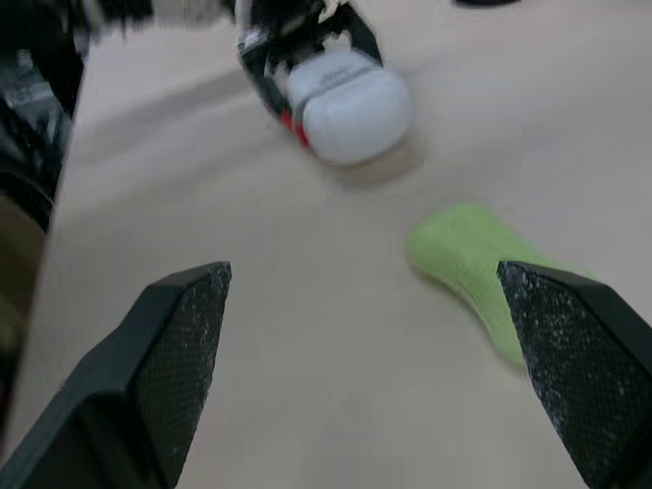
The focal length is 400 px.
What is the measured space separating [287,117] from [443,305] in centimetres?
16.3

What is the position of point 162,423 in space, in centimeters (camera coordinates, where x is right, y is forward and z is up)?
(-2.6, 6.3, -2.8)

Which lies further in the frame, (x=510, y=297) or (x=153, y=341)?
(x=510, y=297)

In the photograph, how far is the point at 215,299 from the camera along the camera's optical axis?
0.093 meters

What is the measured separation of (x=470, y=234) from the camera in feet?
0.599

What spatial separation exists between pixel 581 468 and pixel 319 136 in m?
0.195

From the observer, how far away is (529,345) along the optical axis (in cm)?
9.0

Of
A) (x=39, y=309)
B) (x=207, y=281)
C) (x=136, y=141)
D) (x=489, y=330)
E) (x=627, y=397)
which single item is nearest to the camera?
(x=627, y=397)

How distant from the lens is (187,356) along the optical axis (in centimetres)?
7.4

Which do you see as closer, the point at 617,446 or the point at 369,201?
the point at 617,446

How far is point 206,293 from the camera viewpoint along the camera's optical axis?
3.38 inches

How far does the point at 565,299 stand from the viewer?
73 millimetres

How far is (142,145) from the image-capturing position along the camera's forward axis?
1.063 ft

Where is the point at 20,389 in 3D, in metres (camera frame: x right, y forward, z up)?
(-0.144, 0.184, -0.067)

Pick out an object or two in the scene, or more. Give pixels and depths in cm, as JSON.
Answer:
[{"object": "soap bar", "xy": [479, 264], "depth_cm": 16.8}]

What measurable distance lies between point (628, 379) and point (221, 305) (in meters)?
0.083

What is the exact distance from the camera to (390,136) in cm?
23.0
